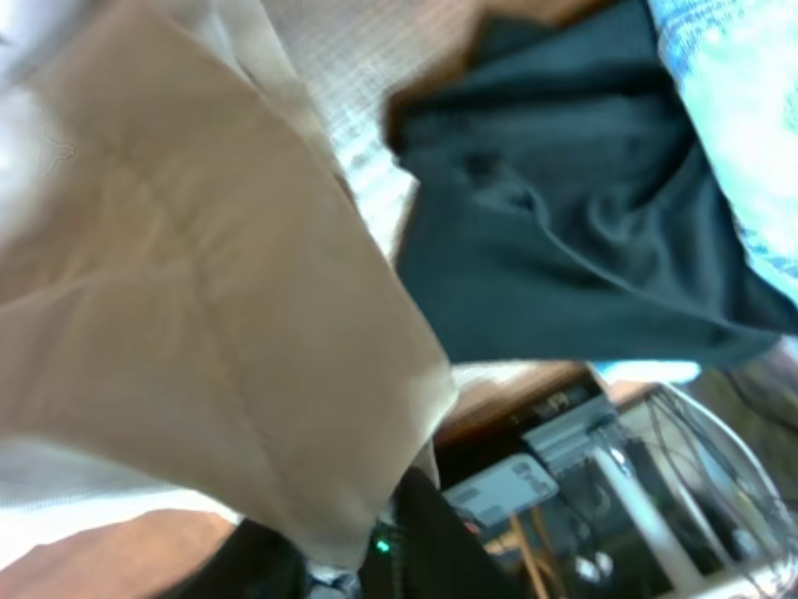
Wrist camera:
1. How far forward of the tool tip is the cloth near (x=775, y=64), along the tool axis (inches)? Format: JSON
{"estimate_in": 3.3}
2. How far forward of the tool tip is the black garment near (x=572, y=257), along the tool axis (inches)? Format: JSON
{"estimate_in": 5.0}
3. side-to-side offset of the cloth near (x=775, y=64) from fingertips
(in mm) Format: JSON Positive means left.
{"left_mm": -112}
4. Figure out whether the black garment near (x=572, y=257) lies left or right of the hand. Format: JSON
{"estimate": "right"}
